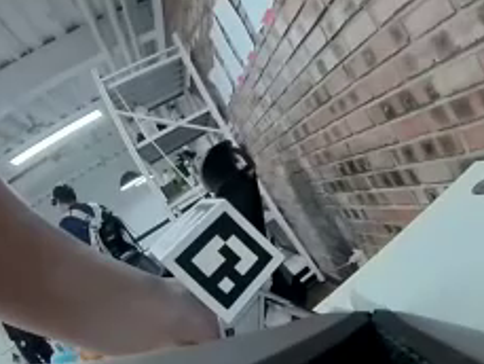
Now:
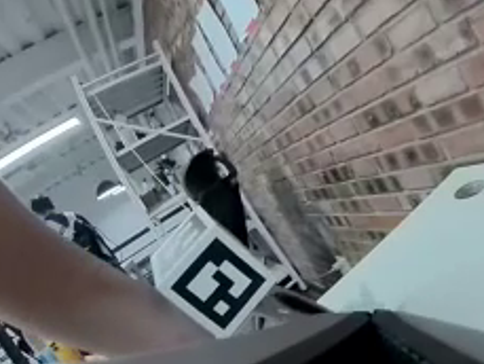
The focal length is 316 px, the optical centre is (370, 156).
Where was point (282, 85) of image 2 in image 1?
[298, 76]
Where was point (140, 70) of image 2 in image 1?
[160, 63]
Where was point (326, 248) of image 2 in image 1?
[343, 241]
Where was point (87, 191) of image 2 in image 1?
[111, 182]
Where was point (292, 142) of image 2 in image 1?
[309, 134]
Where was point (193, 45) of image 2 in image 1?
[211, 37]
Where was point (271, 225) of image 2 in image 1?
[290, 216]
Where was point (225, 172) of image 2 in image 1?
[242, 163]
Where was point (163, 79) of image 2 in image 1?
[183, 71]
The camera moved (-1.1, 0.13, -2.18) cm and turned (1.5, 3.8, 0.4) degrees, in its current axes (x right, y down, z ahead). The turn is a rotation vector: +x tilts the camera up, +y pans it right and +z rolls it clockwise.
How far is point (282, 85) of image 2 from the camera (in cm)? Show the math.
In image 1: (298, 76)
Lens distortion: small
Corrected for the turn = (298, 76) rotated by (-1.5, -3.8, -0.4) degrees = (276, 84)
Shift in x = 276 - 282 = -6 px, too small to triangulate
Estimated depth ~ 100.6 cm
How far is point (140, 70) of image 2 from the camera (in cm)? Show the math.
In image 1: (160, 63)
Lens distortion: too large to triangulate
Estimated depth ~ 183.4 cm
